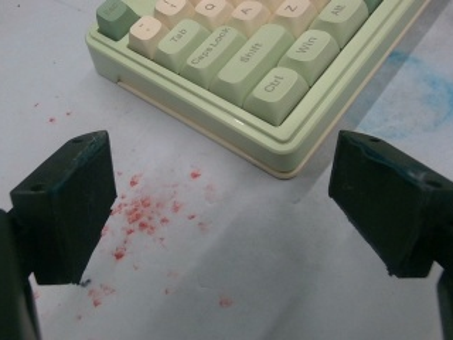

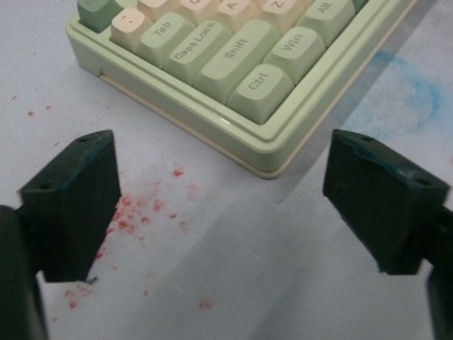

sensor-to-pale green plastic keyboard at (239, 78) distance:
13 centimeters
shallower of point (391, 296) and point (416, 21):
Point (391, 296)
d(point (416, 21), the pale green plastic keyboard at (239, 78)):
10 centimeters
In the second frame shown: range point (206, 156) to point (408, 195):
9 centimeters
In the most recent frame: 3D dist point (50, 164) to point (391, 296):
11 centimeters
